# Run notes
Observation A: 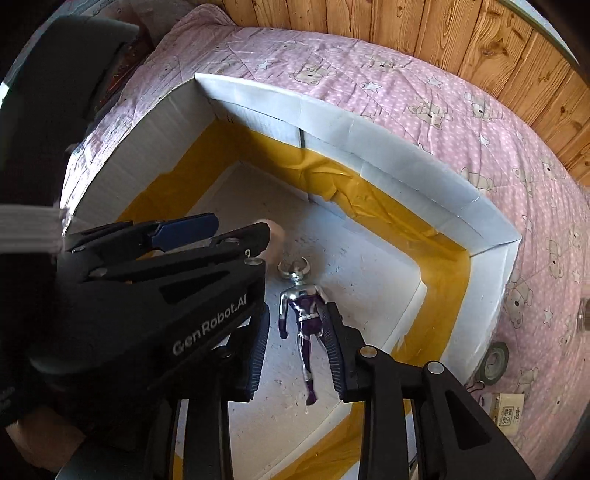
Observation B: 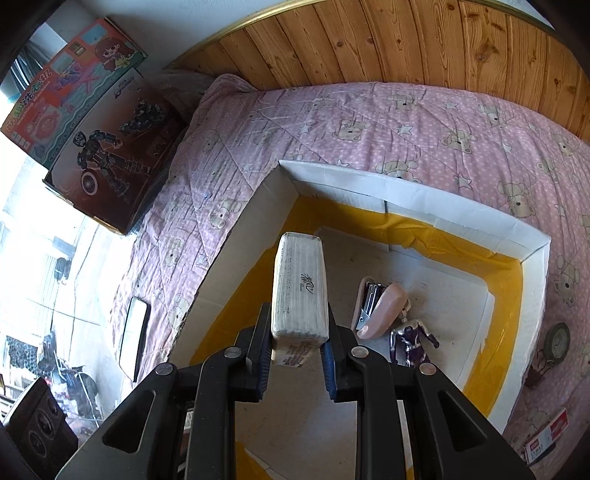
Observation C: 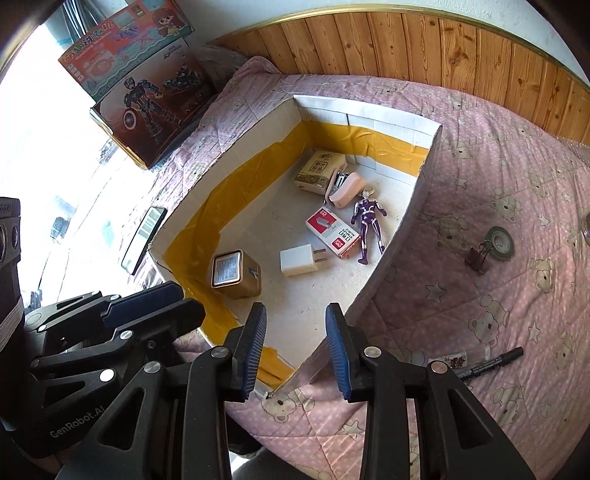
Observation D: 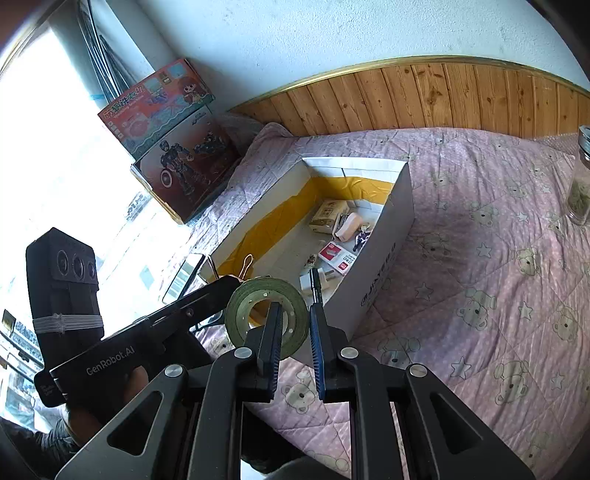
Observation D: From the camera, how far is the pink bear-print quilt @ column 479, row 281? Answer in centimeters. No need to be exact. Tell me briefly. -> Around 25 cm.
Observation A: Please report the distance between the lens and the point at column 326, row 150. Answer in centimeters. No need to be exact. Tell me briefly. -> Estimated at 12 cm.
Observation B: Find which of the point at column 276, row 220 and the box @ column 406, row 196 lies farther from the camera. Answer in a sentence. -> The more distant is the point at column 276, row 220.
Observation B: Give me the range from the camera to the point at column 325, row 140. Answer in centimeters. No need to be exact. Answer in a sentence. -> It's about 34 cm away.
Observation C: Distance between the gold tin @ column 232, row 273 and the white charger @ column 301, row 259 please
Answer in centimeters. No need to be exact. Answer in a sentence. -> It's about 8 cm.
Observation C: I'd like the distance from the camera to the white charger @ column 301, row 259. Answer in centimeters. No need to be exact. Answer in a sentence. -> Its depth is about 28 cm.
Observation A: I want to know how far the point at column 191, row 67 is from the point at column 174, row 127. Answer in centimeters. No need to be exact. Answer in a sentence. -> My estimate is 36 cm.
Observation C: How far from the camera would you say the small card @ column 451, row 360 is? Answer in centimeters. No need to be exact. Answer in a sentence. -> It's roughly 18 cm from the lens.
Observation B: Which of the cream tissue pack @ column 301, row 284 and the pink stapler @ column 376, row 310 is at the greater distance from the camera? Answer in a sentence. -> The pink stapler is the farther one.
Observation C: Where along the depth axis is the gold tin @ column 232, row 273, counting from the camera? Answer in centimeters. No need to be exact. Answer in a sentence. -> Its depth is about 26 cm.
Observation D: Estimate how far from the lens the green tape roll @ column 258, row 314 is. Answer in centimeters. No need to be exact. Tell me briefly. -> About 13 cm from the camera.
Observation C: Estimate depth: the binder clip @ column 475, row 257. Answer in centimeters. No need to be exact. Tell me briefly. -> Around 22 cm.
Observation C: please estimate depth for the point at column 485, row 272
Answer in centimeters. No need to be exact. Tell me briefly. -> Looks like 21 cm.
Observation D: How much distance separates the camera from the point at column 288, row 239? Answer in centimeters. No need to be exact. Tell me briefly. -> Depth: 47 cm.
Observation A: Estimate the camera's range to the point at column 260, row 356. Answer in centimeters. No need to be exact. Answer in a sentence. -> Its depth is about 8 cm.
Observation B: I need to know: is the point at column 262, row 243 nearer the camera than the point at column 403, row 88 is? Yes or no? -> Yes.
